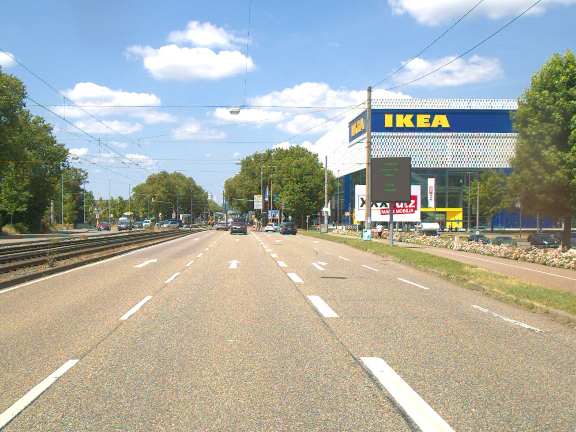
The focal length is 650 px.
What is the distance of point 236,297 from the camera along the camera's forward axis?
42.0ft

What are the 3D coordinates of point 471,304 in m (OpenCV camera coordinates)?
(3.47, 1.61, 12.47)

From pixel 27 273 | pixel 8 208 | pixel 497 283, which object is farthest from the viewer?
pixel 8 208

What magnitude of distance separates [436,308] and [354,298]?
6.02 ft

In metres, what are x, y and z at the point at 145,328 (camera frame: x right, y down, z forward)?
(-2.00, 1.51, 9.02)

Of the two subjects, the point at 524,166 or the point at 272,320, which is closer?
the point at 272,320

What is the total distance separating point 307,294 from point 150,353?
618 cm

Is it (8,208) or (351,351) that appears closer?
(351,351)

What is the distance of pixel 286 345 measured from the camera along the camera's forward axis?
793 cm

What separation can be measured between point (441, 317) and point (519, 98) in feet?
63.1

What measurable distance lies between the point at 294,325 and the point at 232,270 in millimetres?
10135

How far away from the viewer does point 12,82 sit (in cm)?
5549

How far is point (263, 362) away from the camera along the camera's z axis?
693 centimetres

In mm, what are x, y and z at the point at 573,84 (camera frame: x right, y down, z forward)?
(11439, -5039, 26527)

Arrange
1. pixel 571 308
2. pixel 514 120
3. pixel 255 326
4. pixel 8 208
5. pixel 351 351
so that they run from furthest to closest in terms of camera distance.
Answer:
pixel 8 208 > pixel 514 120 > pixel 571 308 > pixel 255 326 > pixel 351 351

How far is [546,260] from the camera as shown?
25116 mm

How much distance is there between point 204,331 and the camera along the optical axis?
8.82m

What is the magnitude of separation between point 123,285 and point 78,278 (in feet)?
8.02

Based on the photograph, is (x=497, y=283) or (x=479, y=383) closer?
(x=479, y=383)

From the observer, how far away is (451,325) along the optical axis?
982 centimetres

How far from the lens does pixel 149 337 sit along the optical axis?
8.40 meters

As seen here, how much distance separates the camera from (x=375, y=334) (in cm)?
868

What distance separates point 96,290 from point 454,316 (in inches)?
294
